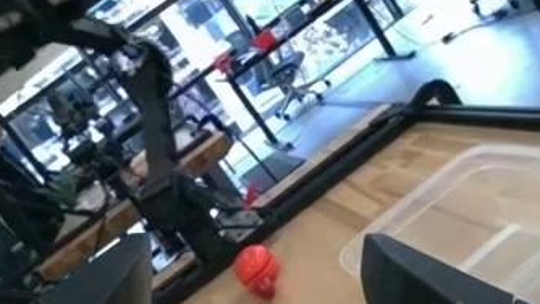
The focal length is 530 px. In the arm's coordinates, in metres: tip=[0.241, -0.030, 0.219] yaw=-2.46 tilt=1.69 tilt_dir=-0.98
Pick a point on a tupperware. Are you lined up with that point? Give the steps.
Tupperware: at (514, 225)
Spot straight below the gripper: below the picture
Error right in the picture ≈ 0.137 m
Error up in the picture ≈ 0.316 m
Picture right, in the arm's axes = (cos(yaw), sin(yaw)) = (cos(-2.46), sin(-2.46)) = (-0.777, -0.630)
Picture up, in the arm's axes = (-sin(yaw), cos(yaw)) = (0.630, -0.777)
Move = error right × picture right + error up × picture up = 0.137 × (-0.777, -0.630) + 0.316 × (0.630, -0.777) = (0.093, -0.332) m
Goal = tip + move = (0.241, -0.030) + (0.093, -0.332) = (0.334, -0.362) m
Length of the move = √(0.093² + (-0.332)²) = 0.345 m
Lined up (within 0.02 m)? 0.345 ≥ 0.02, so no
